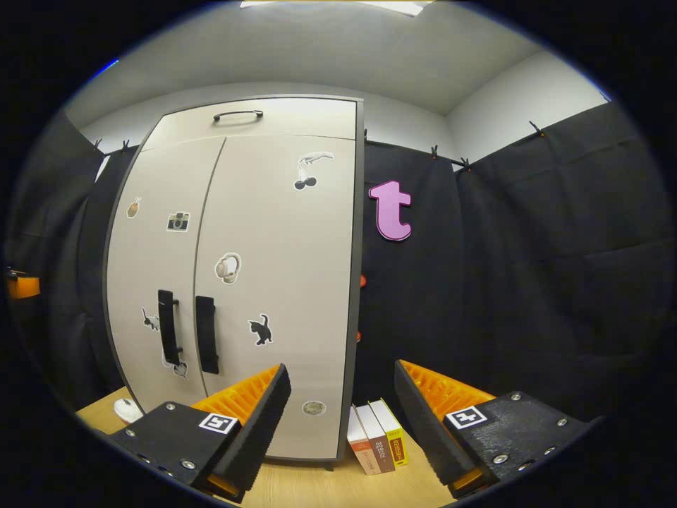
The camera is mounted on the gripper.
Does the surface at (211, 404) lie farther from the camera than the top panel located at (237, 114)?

no

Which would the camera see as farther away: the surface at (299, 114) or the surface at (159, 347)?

Comparing the surface at (159, 347) and the surface at (299, 114), the more distant object is the surface at (299, 114).

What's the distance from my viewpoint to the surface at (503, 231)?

The estimated depth of the surface at (503, 231) from the camera is 0.755 m.

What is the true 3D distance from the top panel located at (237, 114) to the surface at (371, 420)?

As the crow flies, the top panel located at (237, 114) to the surface at (371, 420) is 0.823 m.

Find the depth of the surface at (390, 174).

Relative to the camera, the surface at (390, 174) sits at a depth of 0.874 m.

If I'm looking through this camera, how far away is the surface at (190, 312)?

The photo places the surface at (190, 312) at a depth of 0.286 m.

